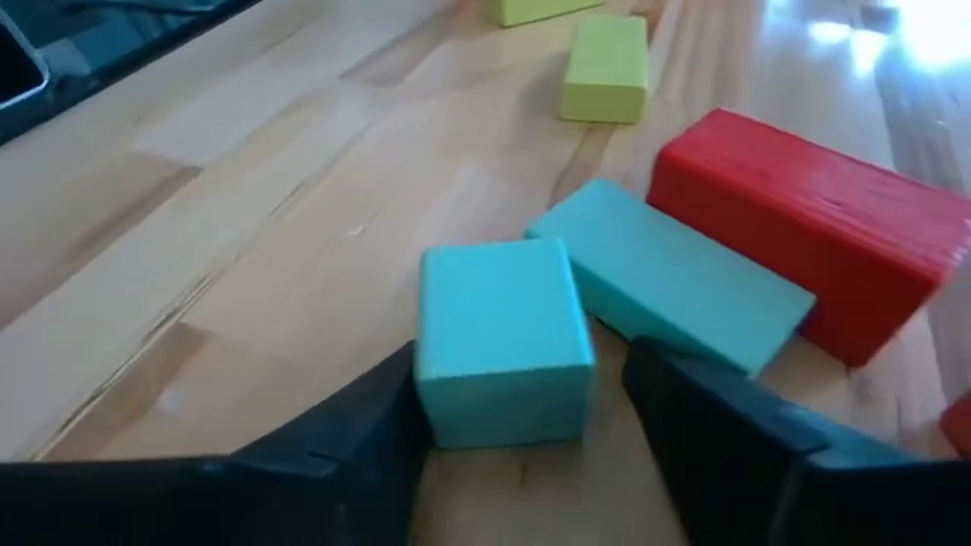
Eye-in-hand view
Operator: Taking the teal cube at pixel (504, 348) as the reference point, is the red bar at pixel (809, 229) to the right or to the left in the picture?
Robot: right
Operator: Which way, left or right, should the teal bar at pixel (669, 296) be dragged across the image to reach the teal cube at pixel (504, 348)?
Robot: left
Operator: Please state whether the red bar at pixel (809, 229) is down or up from the teal cube at pixel (504, 348) in the image frame.
Robot: up
